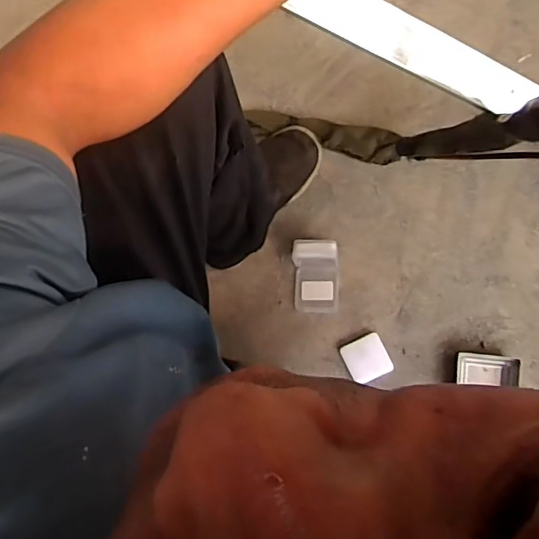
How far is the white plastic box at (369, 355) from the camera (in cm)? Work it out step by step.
Opposite edges: (356, 338), (376, 379)
Actual size: about 6.9 cm
Apparent size = sqrt((376 - 356)^2 + (379 - 338)^2) = 46 px
Focal length: about 520 px
Distance from the camera = focal length * actual size / apparent size = 520 * 6.9 / 46 = 78.0 cm
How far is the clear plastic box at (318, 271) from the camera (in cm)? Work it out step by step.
Opposite edges: (314, 239), (314, 313)
Actual size: about 11.2 cm
Apparent size = 313 - 239 = 74 px
Distance from the camera = focal length * actual size / apparent size = 520 * 11.2 / 74 = 78.7 cm
